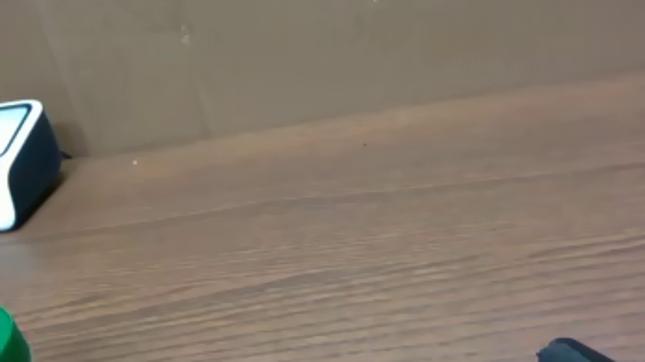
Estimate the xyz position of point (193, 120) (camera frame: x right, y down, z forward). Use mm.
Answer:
(-143, -66, 646)

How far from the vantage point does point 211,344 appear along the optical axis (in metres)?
0.371

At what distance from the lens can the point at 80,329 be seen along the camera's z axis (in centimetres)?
40.2

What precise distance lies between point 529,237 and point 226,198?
24.7 cm

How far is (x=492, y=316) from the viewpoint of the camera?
0.359m

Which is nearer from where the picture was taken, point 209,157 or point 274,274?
point 274,274

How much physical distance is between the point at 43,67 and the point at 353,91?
1.108 ft

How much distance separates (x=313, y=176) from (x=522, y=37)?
9.73 inches

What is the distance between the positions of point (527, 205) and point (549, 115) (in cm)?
14.8

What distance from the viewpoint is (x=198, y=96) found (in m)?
0.632

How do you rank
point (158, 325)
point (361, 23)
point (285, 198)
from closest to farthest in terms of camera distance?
point (158, 325) → point (285, 198) → point (361, 23)

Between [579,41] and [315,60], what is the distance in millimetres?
252

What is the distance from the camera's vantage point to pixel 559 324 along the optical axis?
1.135 ft

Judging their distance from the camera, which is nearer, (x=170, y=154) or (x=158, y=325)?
(x=158, y=325)

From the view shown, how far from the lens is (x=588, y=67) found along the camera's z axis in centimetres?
60.9

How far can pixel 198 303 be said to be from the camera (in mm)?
406

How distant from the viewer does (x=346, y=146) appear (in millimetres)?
574

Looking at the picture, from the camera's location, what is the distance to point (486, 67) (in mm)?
610

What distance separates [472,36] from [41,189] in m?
0.452

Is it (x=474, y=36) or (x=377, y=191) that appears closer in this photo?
(x=377, y=191)

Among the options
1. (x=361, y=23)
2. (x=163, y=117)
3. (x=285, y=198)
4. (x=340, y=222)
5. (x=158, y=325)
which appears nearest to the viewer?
(x=158, y=325)

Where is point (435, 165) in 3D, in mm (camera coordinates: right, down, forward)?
(93, -14, 518)

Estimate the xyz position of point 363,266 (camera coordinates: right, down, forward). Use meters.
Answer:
(0.026, 0.057, 0.414)
